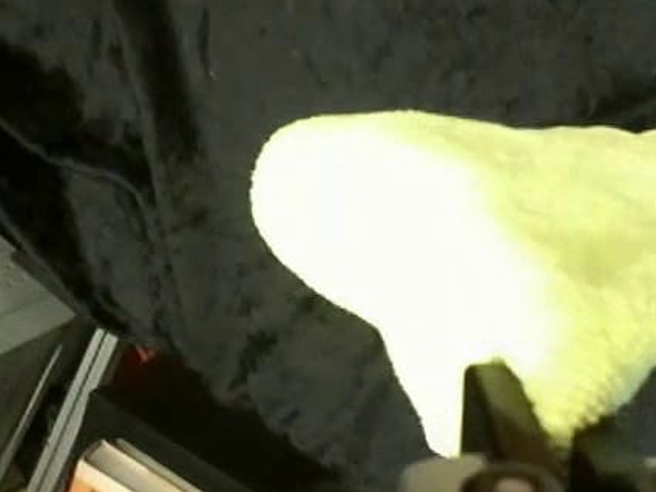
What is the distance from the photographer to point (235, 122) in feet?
1.670

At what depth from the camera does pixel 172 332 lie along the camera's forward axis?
1.830ft

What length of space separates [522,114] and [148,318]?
0.723 ft

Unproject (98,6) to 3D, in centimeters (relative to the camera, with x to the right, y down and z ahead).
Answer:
(-10.6, -11.0, 52.4)

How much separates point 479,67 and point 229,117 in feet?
0.396

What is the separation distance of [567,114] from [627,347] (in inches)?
11.22

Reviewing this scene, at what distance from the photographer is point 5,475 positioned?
2065 mm

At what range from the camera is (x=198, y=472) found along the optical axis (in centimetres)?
109.4

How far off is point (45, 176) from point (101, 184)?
31 millimetres

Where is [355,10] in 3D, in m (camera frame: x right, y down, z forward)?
(0.011, -0.097, 0.468)

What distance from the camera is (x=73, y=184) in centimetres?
55.7

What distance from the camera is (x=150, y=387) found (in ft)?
3.839

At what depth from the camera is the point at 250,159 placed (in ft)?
1.677

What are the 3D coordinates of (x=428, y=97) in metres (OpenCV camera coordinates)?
(0.041, -0.060, 0.464)

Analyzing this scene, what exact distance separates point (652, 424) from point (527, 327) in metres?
0.312

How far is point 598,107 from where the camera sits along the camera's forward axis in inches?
17.07

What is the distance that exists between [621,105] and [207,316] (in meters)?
0.222

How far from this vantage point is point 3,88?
1.831ft
